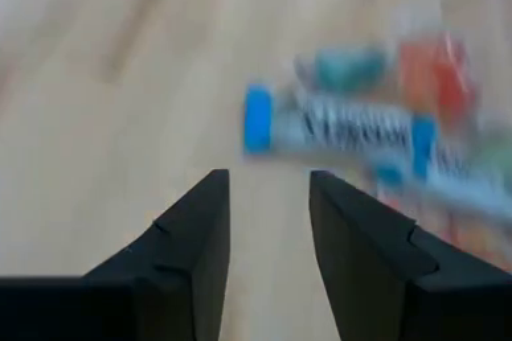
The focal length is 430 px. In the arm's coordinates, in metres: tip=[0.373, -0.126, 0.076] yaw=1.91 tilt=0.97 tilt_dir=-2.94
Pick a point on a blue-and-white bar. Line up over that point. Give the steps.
Blue-and-white bar: at (335, 123)
Going straight down, the gripper lands at: (220, 272)
Offset right in the image ≈ 0.050 m
Offset up in the image ≈ 0.065 m
Image right, in the arm's axes = (cos(yaw), sin(yaw)) = (cos(1.91), sin(1.91)) = (-0.333, 0.943)
Image up, in the arm's axes = (-sin(yaw), cos(yaw)) = (-0.943, -0.333)
Move = offset right × image right + offset up × image up = 0.050 × (-0.333, 0.943) + 0.065 × (-0.943, -0.333) = (-0.078, 0.026) m
Target = tip + move = (0.373, -0.126) + (-0.078, 0.026) = (0.295, -0.100) m
Length of the move = √((-0.078)² + 0.026²) = 0.082 m
Lined up to begin with (within 0.02 m)? 0.082 ≥ 0.02, so no
